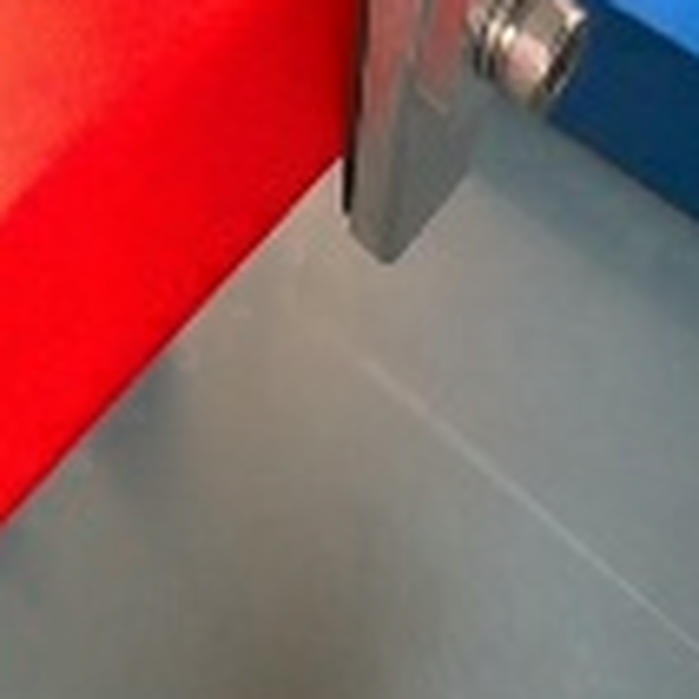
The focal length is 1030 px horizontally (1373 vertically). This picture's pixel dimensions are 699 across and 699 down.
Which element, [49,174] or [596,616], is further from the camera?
[596,616]

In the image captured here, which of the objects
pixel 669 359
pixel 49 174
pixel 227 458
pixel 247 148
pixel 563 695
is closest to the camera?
pixel 49 174

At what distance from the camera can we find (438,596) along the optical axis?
0.992 feet

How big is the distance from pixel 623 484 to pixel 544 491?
0.078ft

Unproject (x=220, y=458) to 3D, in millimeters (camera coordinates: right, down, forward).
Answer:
(-40, 25, 317)

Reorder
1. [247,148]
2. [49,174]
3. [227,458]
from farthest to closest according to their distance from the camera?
[227,458] > [247,148] > [49,174]

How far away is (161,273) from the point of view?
12.8 cm

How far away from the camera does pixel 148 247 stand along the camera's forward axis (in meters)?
0.12

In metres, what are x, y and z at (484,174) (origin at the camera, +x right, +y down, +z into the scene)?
(0.047, -0.047, 0.370)

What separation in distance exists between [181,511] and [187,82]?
20.3 cm

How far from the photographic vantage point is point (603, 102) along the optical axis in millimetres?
361

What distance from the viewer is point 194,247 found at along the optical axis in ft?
0.43

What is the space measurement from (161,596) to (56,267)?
0.639 feet

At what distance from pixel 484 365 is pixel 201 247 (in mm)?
214

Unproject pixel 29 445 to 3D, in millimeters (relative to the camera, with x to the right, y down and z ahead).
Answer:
(-38, 9, 121)

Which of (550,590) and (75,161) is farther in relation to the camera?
(550,590)

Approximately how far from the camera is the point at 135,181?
0.12 meters

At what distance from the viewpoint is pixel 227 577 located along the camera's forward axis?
11.85 inches

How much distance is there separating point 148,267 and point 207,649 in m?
0.18

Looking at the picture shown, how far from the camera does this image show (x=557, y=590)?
0.30 m

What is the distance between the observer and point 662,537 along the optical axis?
12.36 inches

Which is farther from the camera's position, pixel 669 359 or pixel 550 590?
pixel 669 359

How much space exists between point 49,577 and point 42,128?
208 mm
